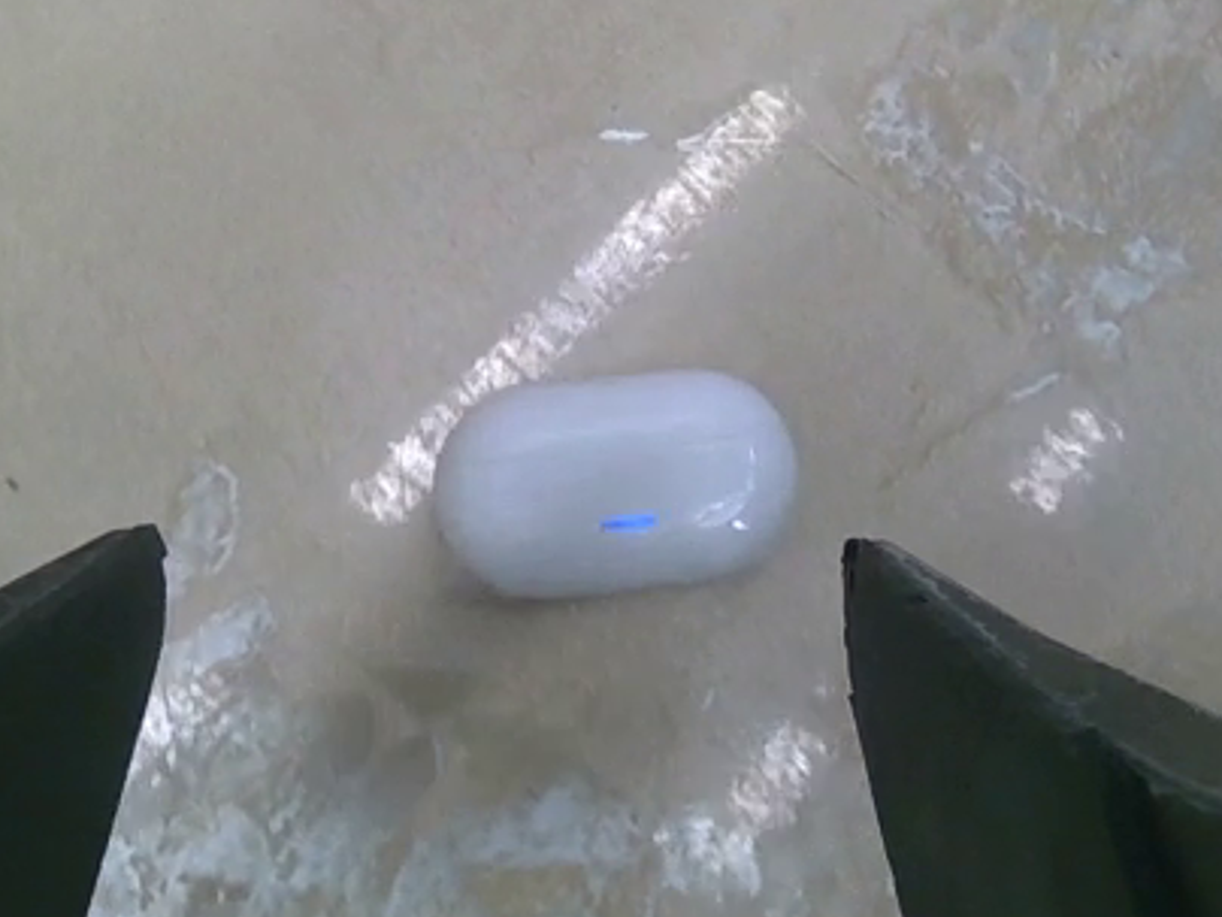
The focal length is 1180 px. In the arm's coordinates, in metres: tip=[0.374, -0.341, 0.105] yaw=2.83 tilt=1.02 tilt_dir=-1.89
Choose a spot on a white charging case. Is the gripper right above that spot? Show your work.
White charging case: pixel (609, 485)
Going straight down, the gripper lands at: (505, 567)
Gap right in the picture ~ 0.018 m
Gap up in the picture ~ 0.014 m
Picture right, in the arm's axes = (cos(yaw), sin(yaw)) = (cos(2.83), sin(2.83)) = (-0.952, 0.307)
Picture up, in the arm's axes = (-sin(yaw), cos(yaw)) = (-0.307, -0.952)
Move = gap right * picture right + gap up * picture up = 0.018 * (-0.952, 0.307) + 0.014 * (-0.307, -0.952) = (-0.021, -0.008) m
New position = tip + move = (0.374, -0.341) + (-0.021, -0.008) = (0.353, -0.349) m
Distance to move = sqrt((-0.021)**2 + (-0.008)**2) = 0.022 m
Lined up (within 0.02 m)? 0.022 >= 0.02, so no
